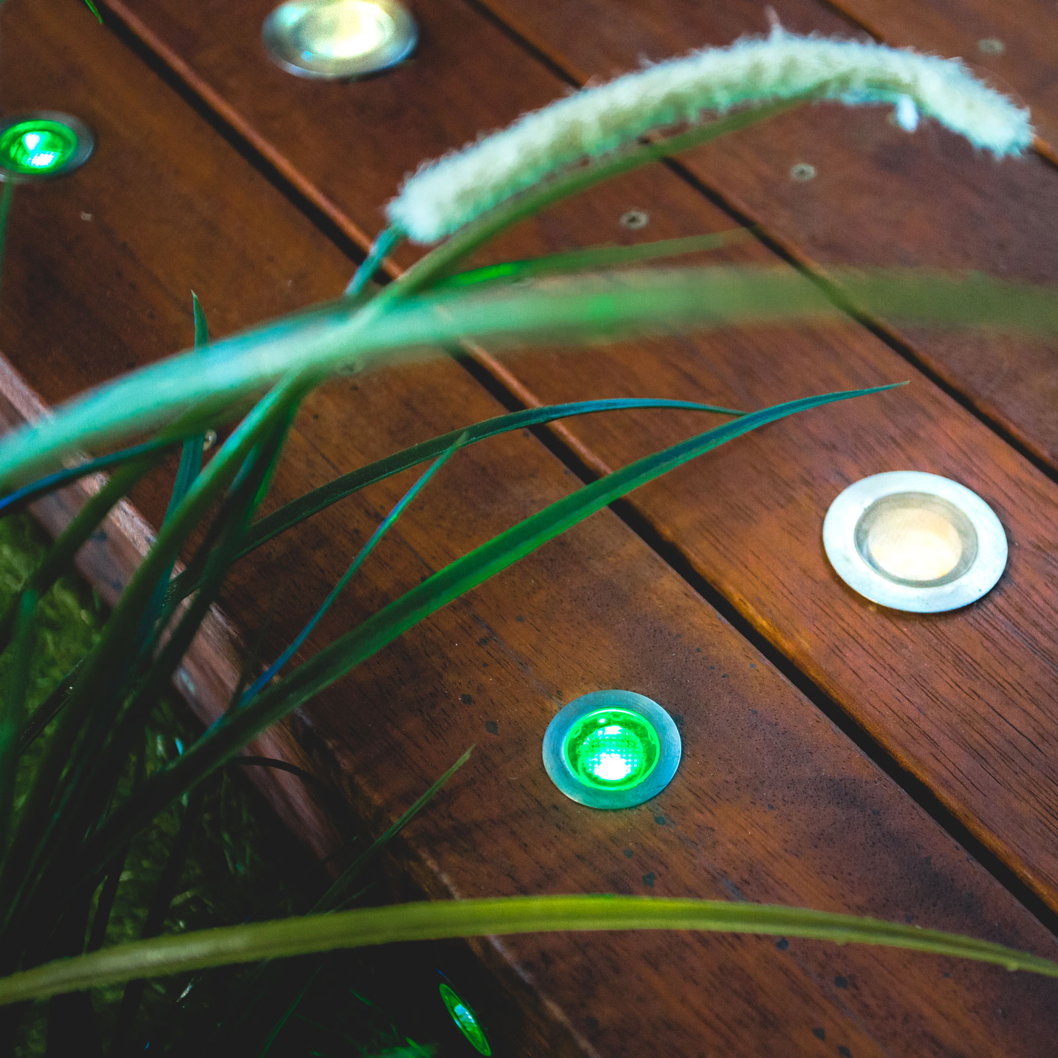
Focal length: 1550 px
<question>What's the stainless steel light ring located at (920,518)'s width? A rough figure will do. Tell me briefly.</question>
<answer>Close to 64 millimetres.</answer>
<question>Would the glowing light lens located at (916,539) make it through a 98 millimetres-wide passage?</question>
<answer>Yes</answer>
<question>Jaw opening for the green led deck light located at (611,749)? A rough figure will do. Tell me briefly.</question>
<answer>44 millimetres or so.</answer>
